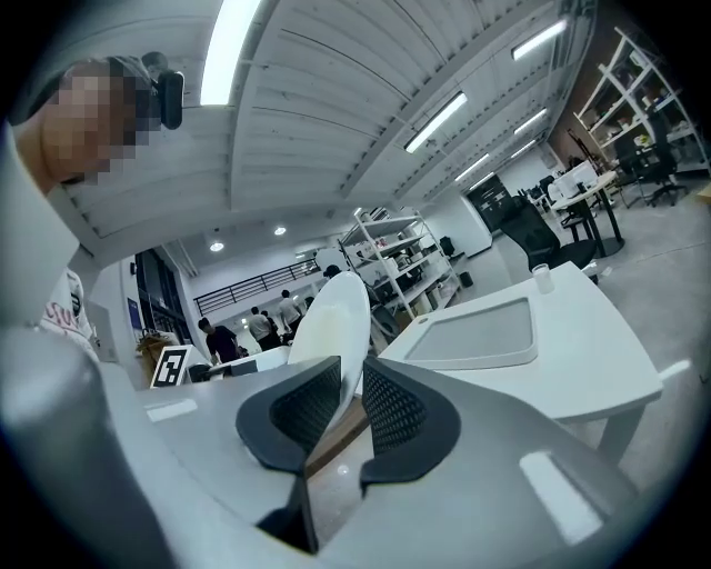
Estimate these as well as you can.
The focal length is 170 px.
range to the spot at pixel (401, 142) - 2.3 meters
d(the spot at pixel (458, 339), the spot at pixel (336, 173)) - 2.8 meters
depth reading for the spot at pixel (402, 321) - 2.2 meters
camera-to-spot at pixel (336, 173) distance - 2.4 meters
